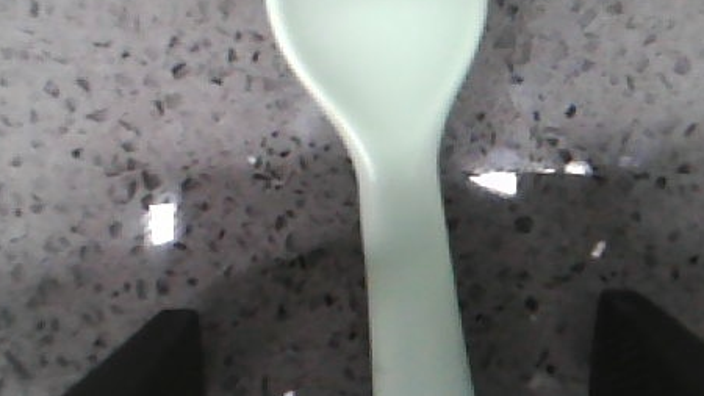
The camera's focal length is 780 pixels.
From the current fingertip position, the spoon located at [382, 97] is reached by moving 2 mm left, 39 mm up and 8 mm forward.
